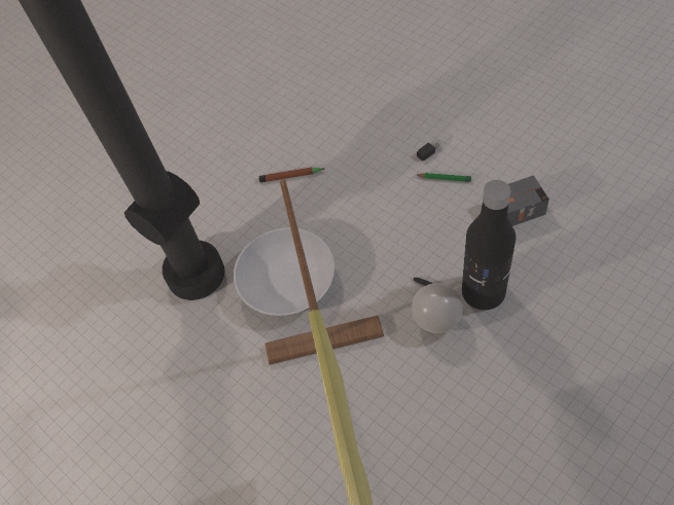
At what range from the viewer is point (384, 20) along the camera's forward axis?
1356 millimetres

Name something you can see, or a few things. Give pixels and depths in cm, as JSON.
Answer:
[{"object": "plug", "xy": [428, 149], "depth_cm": 116.3}, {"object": "bottle", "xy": [489, 250], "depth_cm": 90.0}, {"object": "pencil", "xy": [445, 177], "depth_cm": 114.0}, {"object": "marker", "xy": [289, 174], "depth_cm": 117.1}]

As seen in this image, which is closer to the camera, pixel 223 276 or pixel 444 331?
pixel 444 331

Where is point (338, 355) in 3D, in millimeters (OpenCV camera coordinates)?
(1, 139, 1006)

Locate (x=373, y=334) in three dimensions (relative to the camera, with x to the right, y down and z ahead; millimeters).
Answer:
(48, 111, 1004)

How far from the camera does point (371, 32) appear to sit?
4.401 feet

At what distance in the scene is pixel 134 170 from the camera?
0.85 metres

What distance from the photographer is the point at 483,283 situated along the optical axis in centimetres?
96.1

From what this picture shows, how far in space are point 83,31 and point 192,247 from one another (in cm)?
37.0

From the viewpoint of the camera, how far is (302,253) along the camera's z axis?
2.198ft

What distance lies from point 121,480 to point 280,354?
0.26m

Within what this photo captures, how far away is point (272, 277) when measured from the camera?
1.08 metres

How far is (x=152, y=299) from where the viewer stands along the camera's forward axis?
3.551 ft

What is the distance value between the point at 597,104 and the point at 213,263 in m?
0.66

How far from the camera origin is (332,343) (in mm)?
1003

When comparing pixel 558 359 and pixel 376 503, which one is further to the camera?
pixel 558 359

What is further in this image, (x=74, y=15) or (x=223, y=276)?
(x=223, y=276)

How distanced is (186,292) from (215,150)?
28.6 cm
